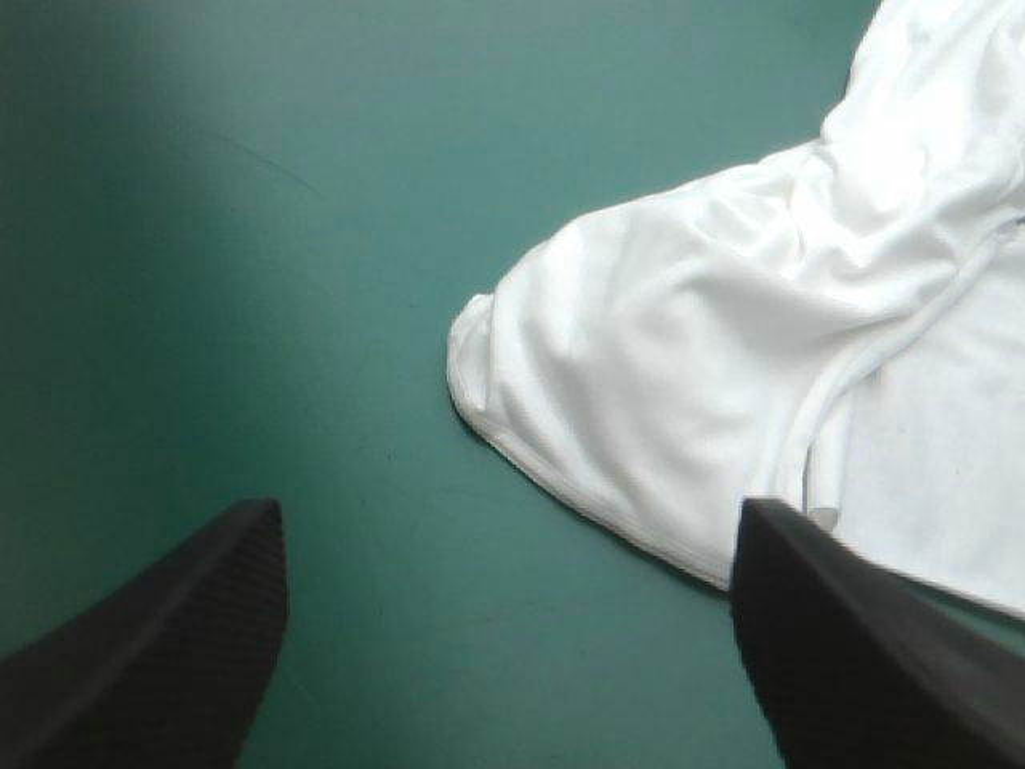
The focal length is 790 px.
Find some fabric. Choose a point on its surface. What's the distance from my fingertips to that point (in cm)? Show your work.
Where the fingertips would meet: pixel (516, 553), depth ≈ 12.0 cm
Fabric: pixel (660, 364), depth ≈ 27.7 cm
Forward = object depth − fingertip depth = 27.7 − 12.0 = 15.7 cm
Right of the fingertips ≈ 5.3 cm
Down from the fingertips ≈ -2.5 cm
Total distance = √(forward² + right² + down²) = √(15.7² + 5.3² + (-2.5)²) = 16.8 cm
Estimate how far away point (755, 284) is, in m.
0.278
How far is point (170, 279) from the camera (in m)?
0.338
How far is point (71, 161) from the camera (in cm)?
37.8
